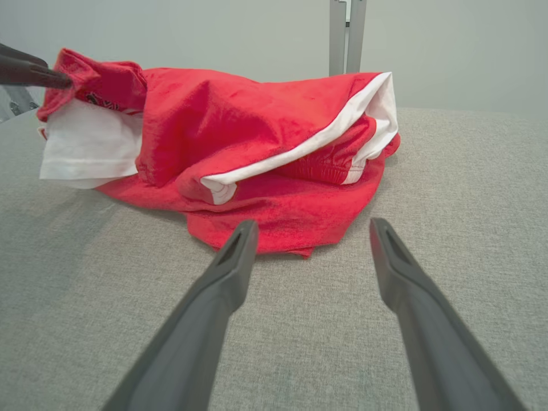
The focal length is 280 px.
[INFO] depth reading for pixel column 60, row 374: 0.199 meters
[INFO] closer to camera (pixel column 287, row 74 vs pixel column 539, row 252): Pixel column 539, row 252
[INFO] pixel column 189, row 53 z-depth: 0.746 meters
[INFO] pixel column 491, row 319 camera distance: 0.176 meters
[INFO] range to pixel column 408, row 275: 0.076 meters
[INFO] camera-to-pixel column 499, row 151 distance: 0.306 meters
[INFO] estimated 3D distance, pixel column 189, row 53 to pixel column 60, row 374: 0.753 meters
